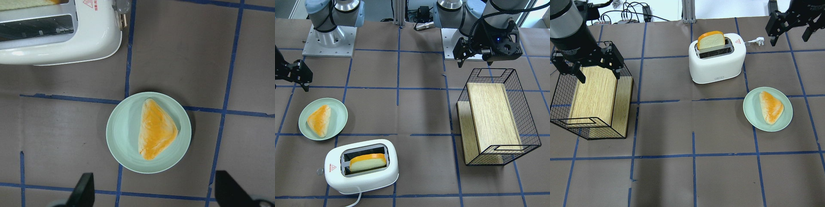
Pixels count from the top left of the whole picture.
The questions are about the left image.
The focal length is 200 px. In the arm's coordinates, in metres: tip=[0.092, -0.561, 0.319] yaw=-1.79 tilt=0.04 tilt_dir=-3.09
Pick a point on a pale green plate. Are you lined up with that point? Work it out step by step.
Pale green plate: pixel (124, 146)
Spot straight below the gripper: (143, 112)
Error right in the image ≈ -0.046 m
Error up in the image ≈ -0.090 m
Image right, in the arm's axes = (cos(yaw), sin(yaw)) = (cos(-1.79), sin(-1.79)) = (-0.217, -0.976)
Image up, in the arm's axes = (-sin(yaw), cos(yaw)) = (0.976, -0.217)
Move = error right × image right + error up × image up = -0.046 × (-0.217, -0.976) + (-0.090) × (0.976, -0.217) = (-0.078, 0.064) m
Goal = tip + move = (0.092, -0.561) + (-0.078, 0.064) = (0.014, -0.497) m
Length of the move = √((-0.078)² + 0.064²) = 0.101 m
Lined up (within 0.02 m)? 0.101 ≥ 0.02, so no
